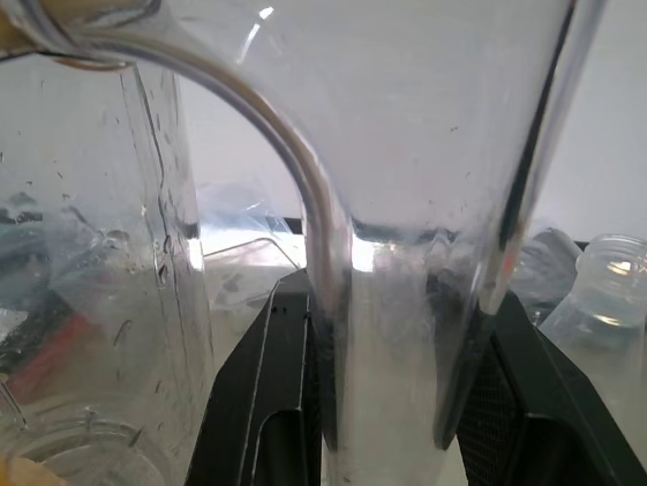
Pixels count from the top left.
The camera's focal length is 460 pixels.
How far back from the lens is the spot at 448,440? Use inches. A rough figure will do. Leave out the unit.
3
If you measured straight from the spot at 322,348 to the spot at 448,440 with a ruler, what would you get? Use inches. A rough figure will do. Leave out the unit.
1
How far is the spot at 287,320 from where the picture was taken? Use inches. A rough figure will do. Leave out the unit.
3
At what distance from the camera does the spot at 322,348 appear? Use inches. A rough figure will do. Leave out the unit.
3
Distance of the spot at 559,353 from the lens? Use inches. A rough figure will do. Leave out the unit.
3
